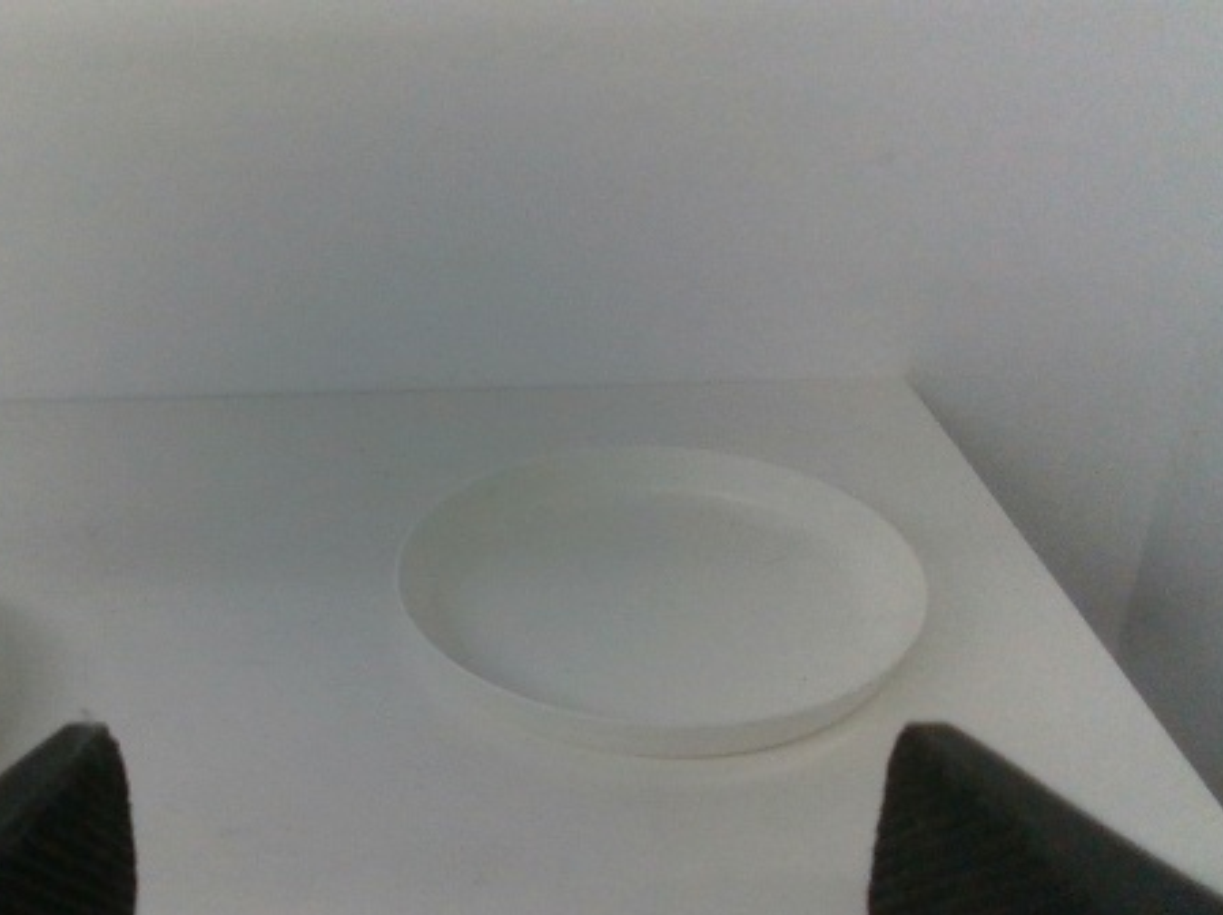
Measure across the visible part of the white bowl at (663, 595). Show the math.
True size ≈ 18.4 cm
Edges: (401, 603), (927, 603)
Size in pixels = 927 − 401 = 526 px
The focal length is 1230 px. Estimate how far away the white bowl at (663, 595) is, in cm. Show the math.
Distance = focal length × true size / size in pixels = 1230 × 18.4 / 526 = 43.0 cm
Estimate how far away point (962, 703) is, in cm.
40.5
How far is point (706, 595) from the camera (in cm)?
46.2
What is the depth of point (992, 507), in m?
0.520
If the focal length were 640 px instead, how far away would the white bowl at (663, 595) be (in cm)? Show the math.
Distance = focal length × true size / size in pixels = 640 × 18.4 / 526 = 22.4 cm
